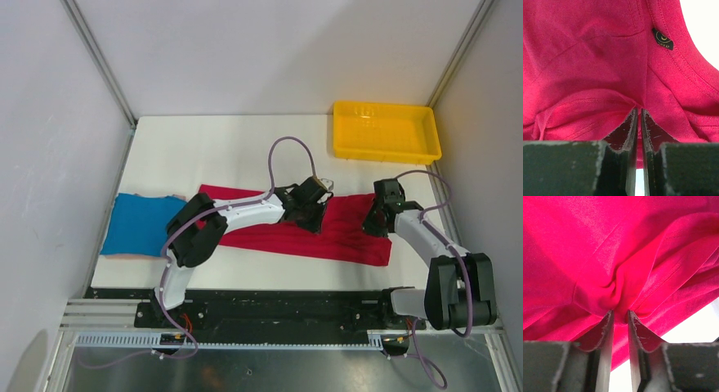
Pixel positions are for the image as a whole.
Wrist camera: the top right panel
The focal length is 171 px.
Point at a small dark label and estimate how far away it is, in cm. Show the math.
Pixel: (663, 39)
Edges: (653, 33), (673, 48)
Span in pixels = √((673 − 653)² + (48 − 33)²) = 25 px
Physical span ≈ 1.9 cm
Depth = focal length × physical span / span in pixels = 171 × 1.9 / 25 = 13.0 cm
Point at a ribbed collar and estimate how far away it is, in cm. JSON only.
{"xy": [713, 78], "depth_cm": 15.0}
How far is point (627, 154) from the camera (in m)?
0.04
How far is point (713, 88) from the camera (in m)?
0.15
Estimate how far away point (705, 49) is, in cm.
14.5
